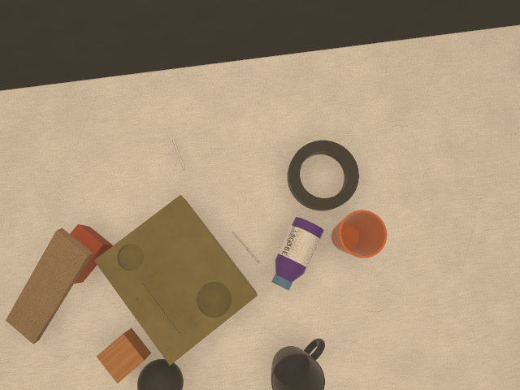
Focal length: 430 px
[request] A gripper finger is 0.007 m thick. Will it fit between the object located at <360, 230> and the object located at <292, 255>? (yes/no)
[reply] Yes.
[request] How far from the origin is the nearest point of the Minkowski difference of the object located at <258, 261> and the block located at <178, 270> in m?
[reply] 0.027
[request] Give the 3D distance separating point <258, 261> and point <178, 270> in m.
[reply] 0.137
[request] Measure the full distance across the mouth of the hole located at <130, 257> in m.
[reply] 0.038
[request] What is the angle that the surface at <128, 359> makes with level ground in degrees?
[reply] 0
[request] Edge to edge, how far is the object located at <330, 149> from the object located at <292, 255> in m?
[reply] 0.025
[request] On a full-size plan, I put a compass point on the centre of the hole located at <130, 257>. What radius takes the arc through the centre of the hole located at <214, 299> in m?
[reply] 0.134
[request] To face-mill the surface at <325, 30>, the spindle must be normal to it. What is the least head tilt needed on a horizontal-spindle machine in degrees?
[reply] 0
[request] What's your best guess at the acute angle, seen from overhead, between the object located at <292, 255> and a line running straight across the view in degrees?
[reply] 64
